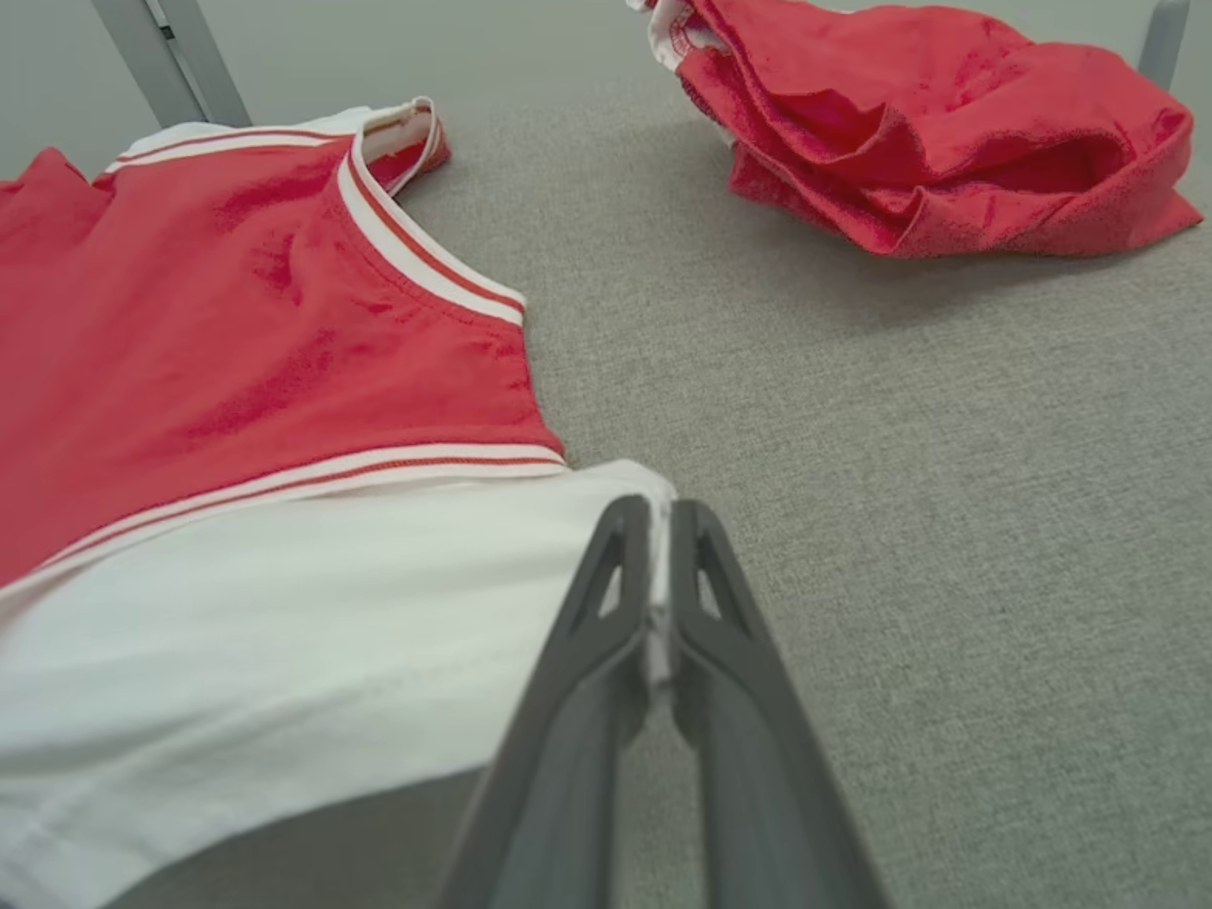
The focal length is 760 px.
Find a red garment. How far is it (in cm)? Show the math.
Location: (953, 138)
Edges: (692, 99), (1184, 170)
Size in pixels = √((1184 − 692)² + (170 − 99)²) = 497 px
Real size ≈ 15.3 cm
Depth = focal length × real size ÷ size in pixels = 760 × 15.3 ÷ 497 = 23.4 cm
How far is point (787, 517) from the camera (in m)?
0.177
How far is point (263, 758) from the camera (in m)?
0.125
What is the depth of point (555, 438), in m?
0.202
